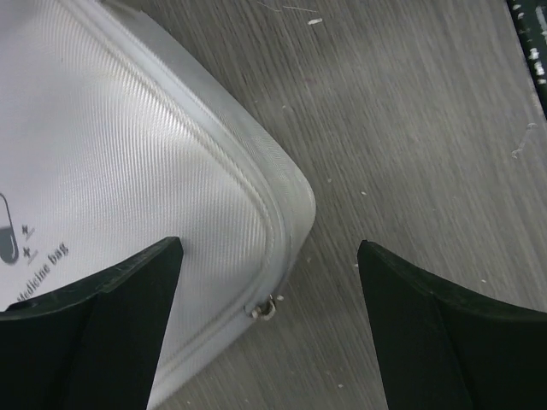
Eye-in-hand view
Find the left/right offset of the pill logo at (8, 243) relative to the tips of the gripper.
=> 13.7 cm to the left
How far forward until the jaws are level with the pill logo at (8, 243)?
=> about 1.3 cm
